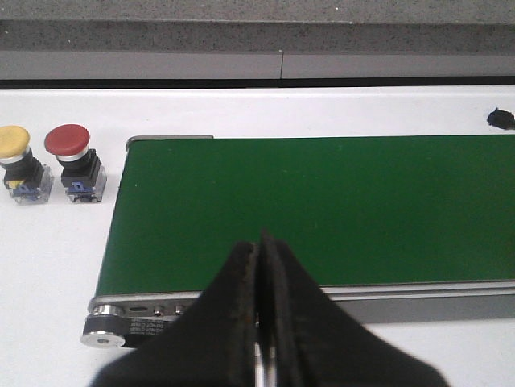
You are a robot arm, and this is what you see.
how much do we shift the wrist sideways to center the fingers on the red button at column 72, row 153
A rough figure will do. left 16 centimetres
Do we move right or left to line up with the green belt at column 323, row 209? right
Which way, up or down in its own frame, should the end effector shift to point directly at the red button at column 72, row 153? down
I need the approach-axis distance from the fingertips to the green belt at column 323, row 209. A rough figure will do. about 19 centimetres
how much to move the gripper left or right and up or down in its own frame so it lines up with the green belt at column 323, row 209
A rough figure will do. right 6 centimetres; down 7 centimetres
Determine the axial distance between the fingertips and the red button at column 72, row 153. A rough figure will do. about 24 centimetres
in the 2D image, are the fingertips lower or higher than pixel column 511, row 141 lower
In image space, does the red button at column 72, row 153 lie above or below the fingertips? above
